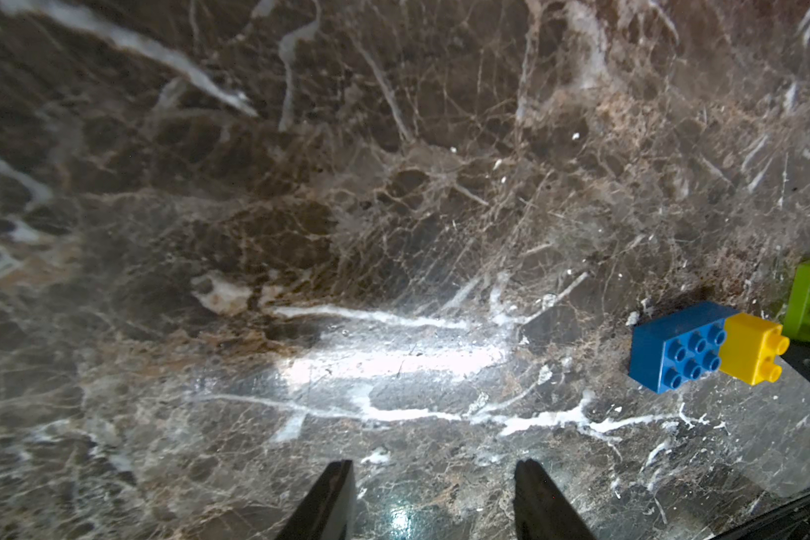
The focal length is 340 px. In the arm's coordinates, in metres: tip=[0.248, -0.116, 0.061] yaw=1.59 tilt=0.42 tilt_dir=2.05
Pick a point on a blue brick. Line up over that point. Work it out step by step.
Blue brick: at (677, 342)
Where the gripper would land: (386, 379)
Gap right in the picture ~ 0.155 m
Gap up in the picture ~ -0.003 m
Picture right, in the arm's axes = (cos(yaw), sin(yaw)) = (cos(1.59), sin(1.59)) = (-0.019, 1.000)
Picture up, in the arm's axes = (-sin(yaw), cos(yaw)) = (-1.000, -0.019)
Move = gap right * picture right + gap up * picture up = 0.155 * (-0.019, 1.000) + (-0.003) * (-1.000, -0.019) = (0.000, 0.155) m
Target = tip + move = (0.248, -0.116) + (0.000, 0.155) = (0.248, 0.039) m
Distance to move = sqrt(0.000**2 + 0.155**2) = 0.155 m
Lined up before moving (within 0.02 m)? 0.155 >= 0.02, so no
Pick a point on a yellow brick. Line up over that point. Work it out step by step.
Yellow brick: at (753, 344)
Where the gripper would land: (386, 379)
Gap right in the picture ~ 0.194 m
Gap up in the picture ~ -0.004 m
Picture right, in the arm's axes = (cos(yaw), sin(yaw)) = (cos(1.59), sin(1.59)) = (-0.019, 1.000)
Picture up, in the arm's axes = (-sin(yaw), cos(yaw)) = (-1.000, -0.019)
Move = gap right * picture right + gap up * picture up = 0.194 * (-0.019, 1.000) + (-0.004) * (-1.000, -0.019) = (0.000, 0.194) m
Target = tip + move = (0.248, -0.116) + (0.000, 0.194) = (0.248, 0.078) m
Distance to move = sqrt(0.000**2 + 0.194**2) = 0.194 m
Lined up before moving (within 0.02 m)? 0.194 >= 0.02, so no
